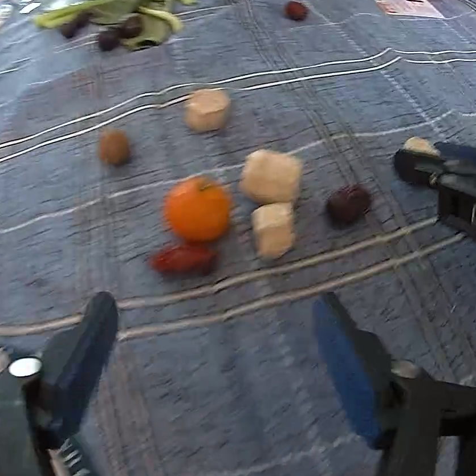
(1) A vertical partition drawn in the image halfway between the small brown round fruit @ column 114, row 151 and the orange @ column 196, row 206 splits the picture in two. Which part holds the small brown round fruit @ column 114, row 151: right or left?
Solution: left
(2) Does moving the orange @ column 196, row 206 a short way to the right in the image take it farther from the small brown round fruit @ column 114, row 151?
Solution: yes
